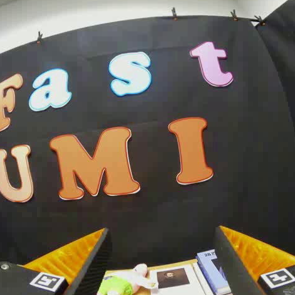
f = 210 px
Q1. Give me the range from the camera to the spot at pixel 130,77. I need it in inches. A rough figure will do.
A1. 35 inches

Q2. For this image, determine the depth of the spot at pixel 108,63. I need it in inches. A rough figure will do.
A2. 36 inches

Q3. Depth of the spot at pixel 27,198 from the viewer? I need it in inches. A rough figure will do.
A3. 33 inches

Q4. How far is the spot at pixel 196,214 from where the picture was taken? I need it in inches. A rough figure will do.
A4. 33 inches

